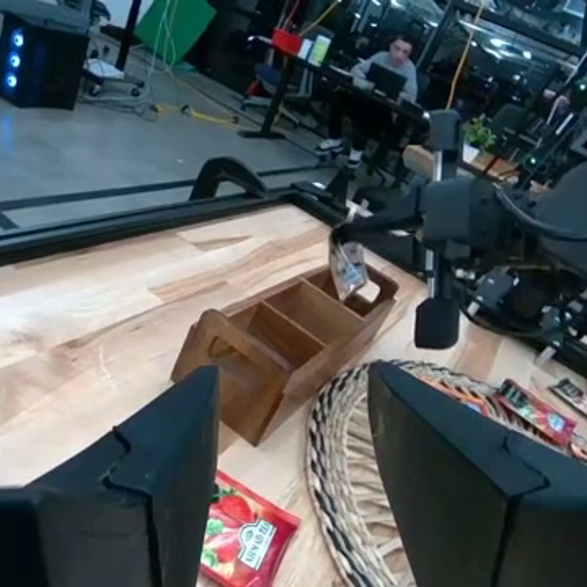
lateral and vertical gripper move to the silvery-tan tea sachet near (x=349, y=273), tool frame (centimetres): right: 7.6; down: 8.1
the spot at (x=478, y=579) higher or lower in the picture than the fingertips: lower
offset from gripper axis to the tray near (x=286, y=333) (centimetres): right: 1.8; down: 11.4
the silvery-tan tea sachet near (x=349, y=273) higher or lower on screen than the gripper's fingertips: higher
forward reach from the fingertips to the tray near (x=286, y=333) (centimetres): 29.1
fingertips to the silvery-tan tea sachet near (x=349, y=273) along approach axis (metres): 0.347
